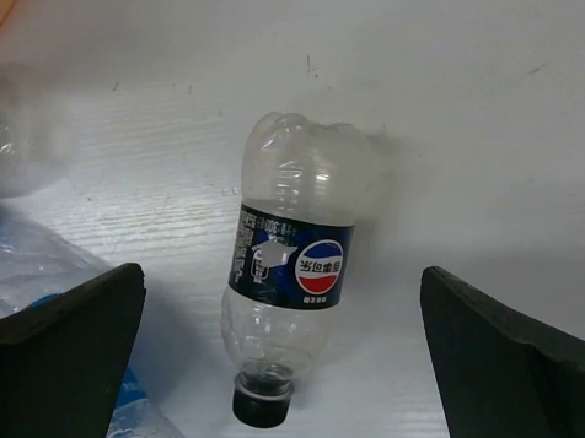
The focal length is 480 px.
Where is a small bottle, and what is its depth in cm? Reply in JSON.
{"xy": [305, 174], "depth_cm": 21.7}
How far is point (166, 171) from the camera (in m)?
0.282
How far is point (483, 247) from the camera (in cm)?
26.0
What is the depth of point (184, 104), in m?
0.281
